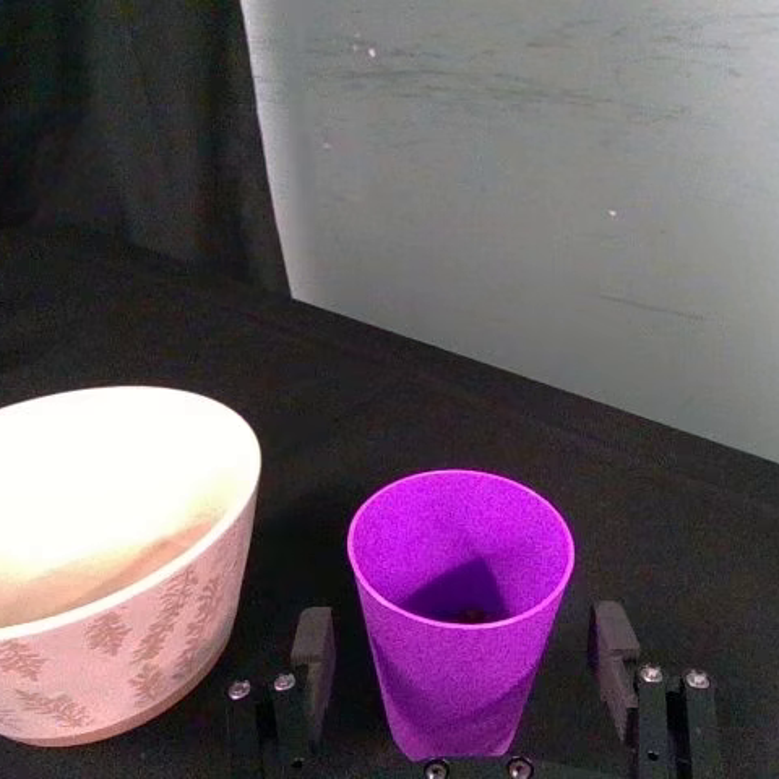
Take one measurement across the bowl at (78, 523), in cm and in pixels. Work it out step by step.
True span ≈ 13.1 cm
Edge pixels: (80, 390), (80, 742)
Apparent span = 742 - 390 = 352 px
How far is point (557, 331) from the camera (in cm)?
75.2
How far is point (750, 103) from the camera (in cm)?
54.3
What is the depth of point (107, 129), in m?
0.81
